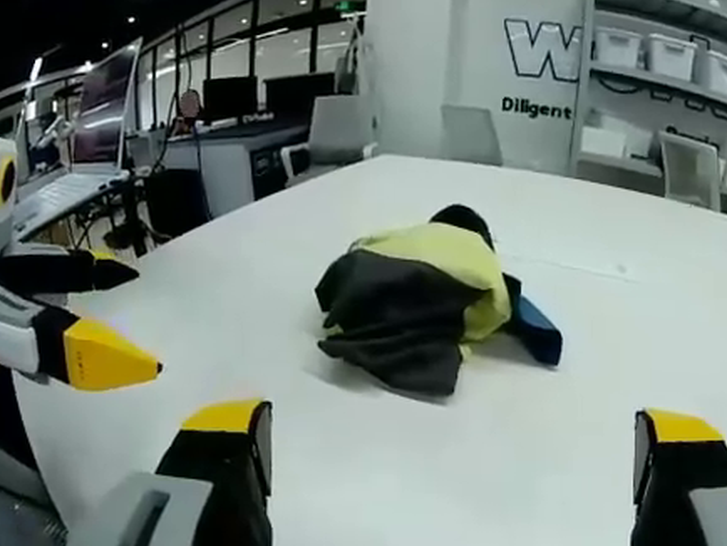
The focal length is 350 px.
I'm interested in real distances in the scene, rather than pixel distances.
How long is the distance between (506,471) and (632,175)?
99.56 inches

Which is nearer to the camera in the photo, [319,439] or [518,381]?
[319,439]

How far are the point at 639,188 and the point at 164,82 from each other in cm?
672.4

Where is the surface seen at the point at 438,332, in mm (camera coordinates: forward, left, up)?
(282, -60, -49)

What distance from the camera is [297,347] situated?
12.91 inches

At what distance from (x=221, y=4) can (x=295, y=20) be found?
1518mm

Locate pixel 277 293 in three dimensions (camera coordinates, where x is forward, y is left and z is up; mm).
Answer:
(413, 103, -25)

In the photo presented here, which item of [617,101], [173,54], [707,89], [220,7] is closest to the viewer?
[707,89]

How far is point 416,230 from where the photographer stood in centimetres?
32.3

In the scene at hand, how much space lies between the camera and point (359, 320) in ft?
0.920

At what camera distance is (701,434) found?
0.057m

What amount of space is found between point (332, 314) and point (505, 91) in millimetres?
2567

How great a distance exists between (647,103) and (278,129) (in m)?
2.589

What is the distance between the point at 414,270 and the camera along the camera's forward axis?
0.267m

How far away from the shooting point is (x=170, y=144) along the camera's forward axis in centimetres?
235.8

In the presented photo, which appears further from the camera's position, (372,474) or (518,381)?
(518,381)

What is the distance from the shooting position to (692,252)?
436mm

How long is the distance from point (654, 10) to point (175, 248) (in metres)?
2.708

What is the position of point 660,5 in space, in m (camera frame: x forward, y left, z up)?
(1.059, -1.648, 1.613)

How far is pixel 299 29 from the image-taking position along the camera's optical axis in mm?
3263

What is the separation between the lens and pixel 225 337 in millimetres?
343

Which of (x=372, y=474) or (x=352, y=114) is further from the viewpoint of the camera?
(x=352, y=114)

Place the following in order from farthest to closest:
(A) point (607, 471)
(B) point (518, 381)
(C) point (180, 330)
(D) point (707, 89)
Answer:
(D) point (707, 89)
(C) point (180, 330)
(B) point (518, 381)
(A) point (607, 471)
